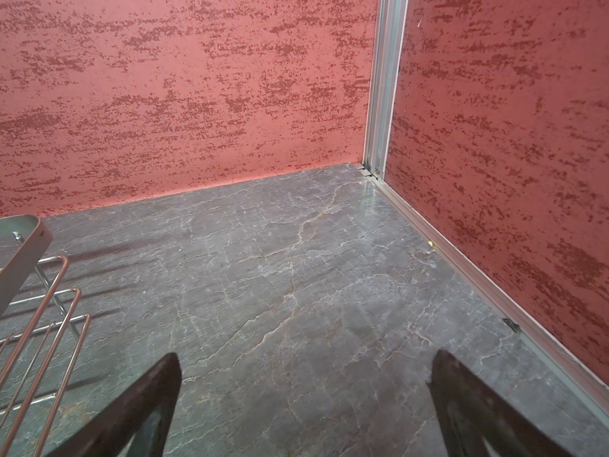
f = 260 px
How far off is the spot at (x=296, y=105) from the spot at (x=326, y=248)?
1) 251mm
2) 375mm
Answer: 1
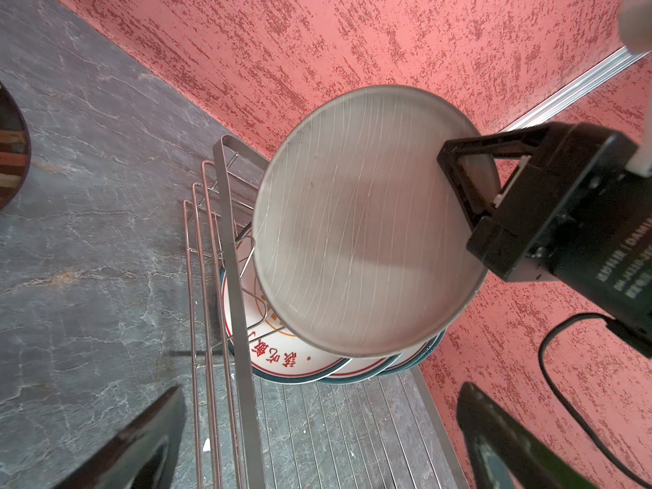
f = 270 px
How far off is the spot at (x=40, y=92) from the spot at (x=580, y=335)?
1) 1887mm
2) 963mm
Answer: 2
